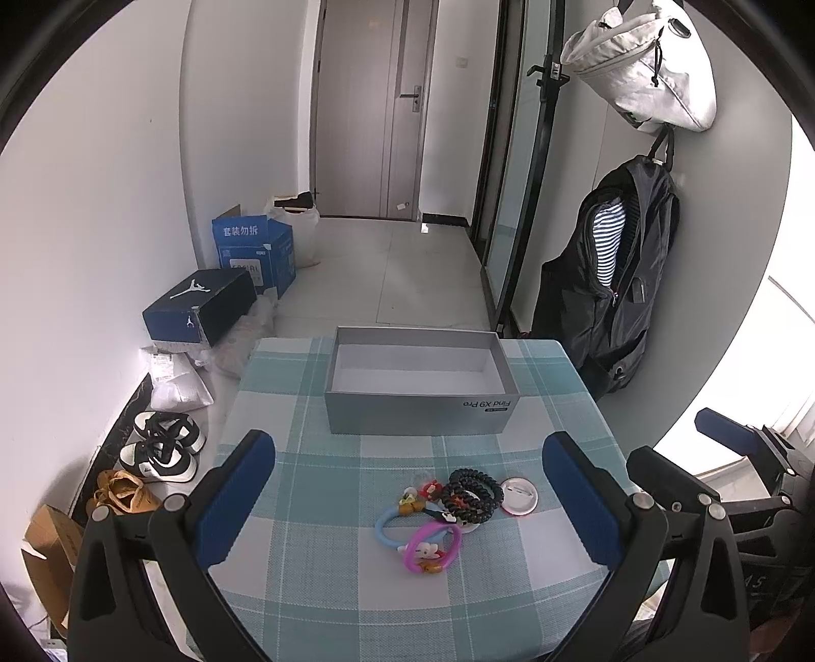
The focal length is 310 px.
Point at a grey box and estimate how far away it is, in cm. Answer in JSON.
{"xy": [426, 382], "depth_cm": 36.1}
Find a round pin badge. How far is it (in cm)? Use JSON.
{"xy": [519, 493], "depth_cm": 25.9}
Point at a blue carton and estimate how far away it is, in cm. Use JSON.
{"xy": [259, 244], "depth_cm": 109.5}
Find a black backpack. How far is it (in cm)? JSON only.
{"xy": [598, 323], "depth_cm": 44.2}
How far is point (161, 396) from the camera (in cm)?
72.3
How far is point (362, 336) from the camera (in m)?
0.34
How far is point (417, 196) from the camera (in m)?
2.17
